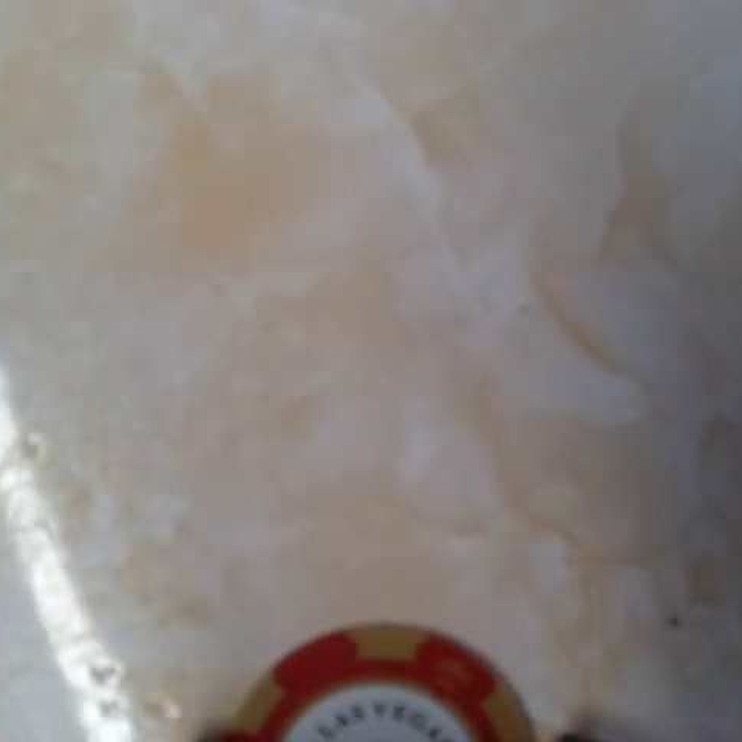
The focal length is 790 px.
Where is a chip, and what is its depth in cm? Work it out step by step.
Position in the image: (365, 684)
Edges: (258, 683), (507, 683)
Apparent size = 507 - 258 = 249 px
Real size ≈ 3.2 cm
Distance from the camera = focal length × real size / apparent size = 790 × 3.2 / 249 = 10.2 cm
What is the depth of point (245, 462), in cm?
10.0
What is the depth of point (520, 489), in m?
0.10
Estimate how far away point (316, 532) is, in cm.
9.9
